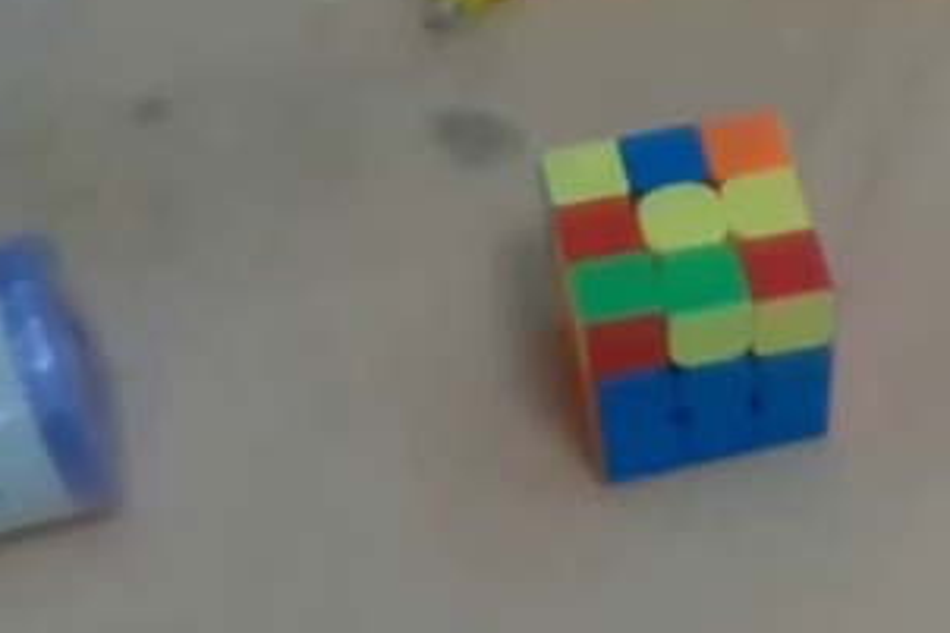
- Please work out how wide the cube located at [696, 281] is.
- 5.8 cm.
